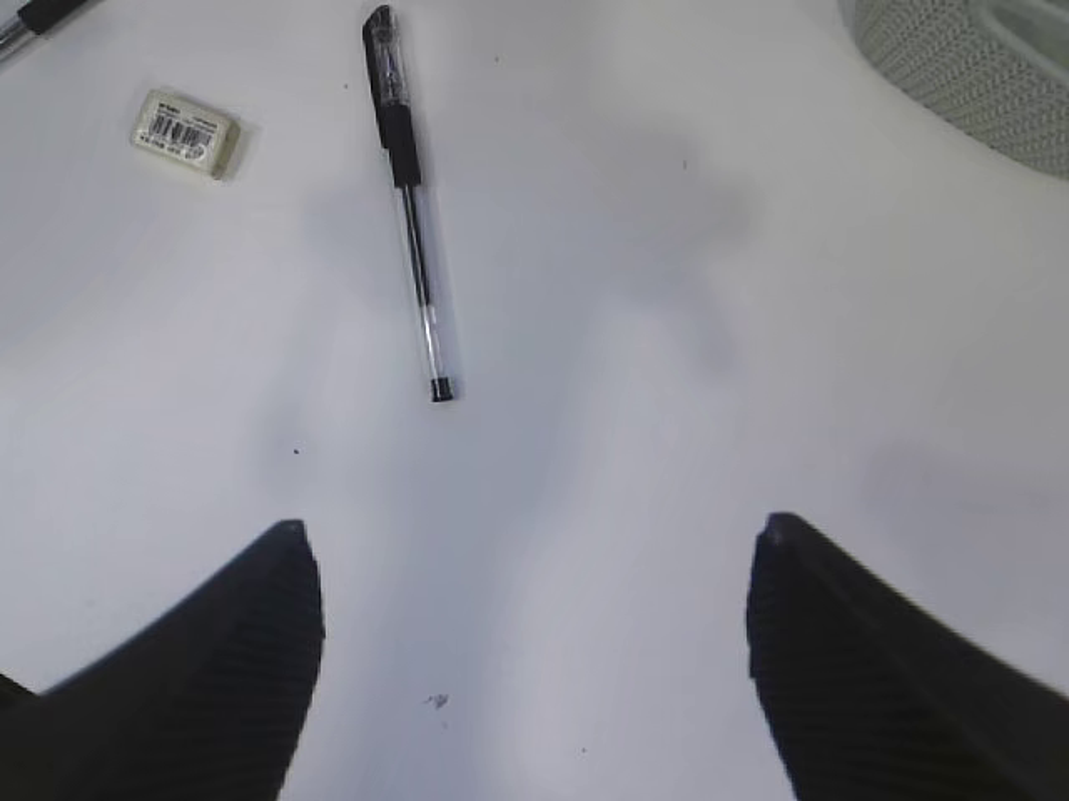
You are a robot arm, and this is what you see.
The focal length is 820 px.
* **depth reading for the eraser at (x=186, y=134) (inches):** 12
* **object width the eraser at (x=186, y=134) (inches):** 1
